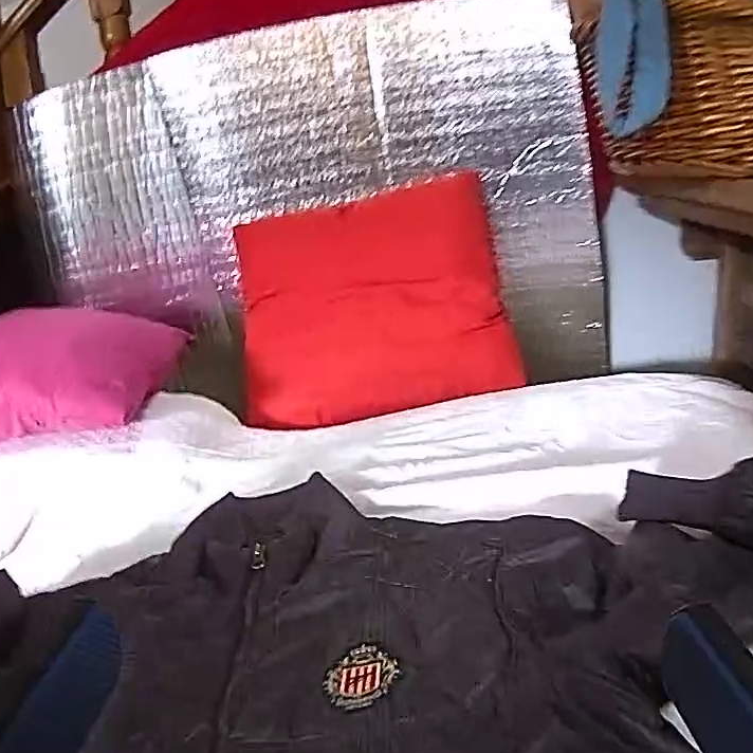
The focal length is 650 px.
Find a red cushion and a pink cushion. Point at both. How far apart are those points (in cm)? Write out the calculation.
Red cushion: pixel (380, 302), depth ≈ 96.8 cm
Pink cushion: pixel (25, 382), depth ≈ 69.4 cm
Difference in the image plane ≈ 44.1 cm
Depth difference = 96.8 - 69.4 = 27.4 cm
Total distance = √(difference in the image plane² + depth difference²) = √(44.1² + 27.4²) = 51.9 cm
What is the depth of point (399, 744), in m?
0.334
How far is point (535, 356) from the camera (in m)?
1.172
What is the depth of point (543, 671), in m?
0.347
